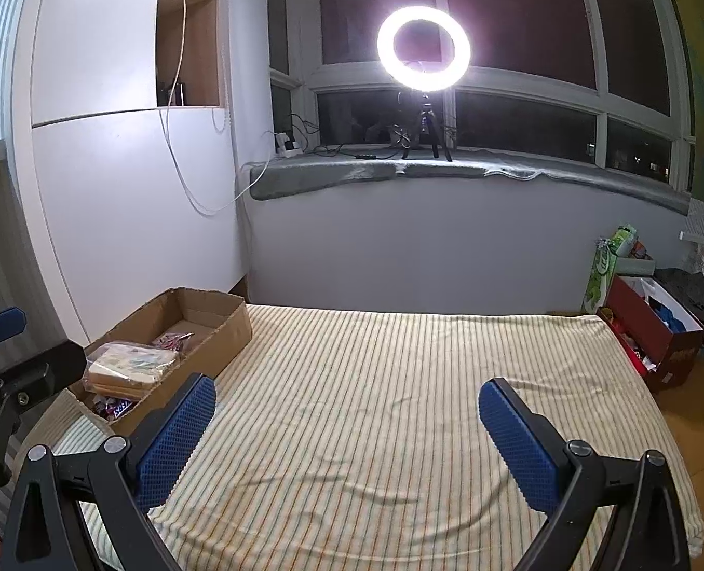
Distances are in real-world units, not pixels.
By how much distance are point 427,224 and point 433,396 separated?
0.594 metres

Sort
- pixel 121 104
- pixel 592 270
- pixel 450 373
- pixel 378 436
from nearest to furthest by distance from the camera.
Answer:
pixel 378 436
pixel 450 373
pixel 121 104
pixel 592 270

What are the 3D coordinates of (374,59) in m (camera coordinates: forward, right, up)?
(1.264, 0.113, 1.094)

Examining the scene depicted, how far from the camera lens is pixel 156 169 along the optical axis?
537 mm

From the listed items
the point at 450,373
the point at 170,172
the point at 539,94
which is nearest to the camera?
the point at 450,373

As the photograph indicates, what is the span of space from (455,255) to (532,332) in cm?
47.8

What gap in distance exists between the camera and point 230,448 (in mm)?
272

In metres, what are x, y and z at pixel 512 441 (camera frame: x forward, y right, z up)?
(0.079, 0.048, -0.047)

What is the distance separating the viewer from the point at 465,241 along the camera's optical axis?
2.764 ft

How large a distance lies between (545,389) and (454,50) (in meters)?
0.864

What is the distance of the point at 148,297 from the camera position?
0.550 m

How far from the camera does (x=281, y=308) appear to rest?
0.512 m

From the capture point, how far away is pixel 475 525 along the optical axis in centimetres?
19.0

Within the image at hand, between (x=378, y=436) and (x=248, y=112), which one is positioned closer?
(x=378, y=436)

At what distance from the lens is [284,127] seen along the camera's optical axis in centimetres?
124.7

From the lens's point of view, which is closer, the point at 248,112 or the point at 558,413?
the point at 558,413

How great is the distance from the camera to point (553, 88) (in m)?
1.146

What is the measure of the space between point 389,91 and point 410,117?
0.167 m

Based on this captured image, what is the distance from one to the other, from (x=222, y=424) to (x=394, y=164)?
28.09 inches

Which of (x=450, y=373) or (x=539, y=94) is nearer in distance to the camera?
(x=450, y=373)

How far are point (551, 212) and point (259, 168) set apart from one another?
837mm

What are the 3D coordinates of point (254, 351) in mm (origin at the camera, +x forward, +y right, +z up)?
(417, -133, -91)

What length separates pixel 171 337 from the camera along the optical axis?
0.433 metres
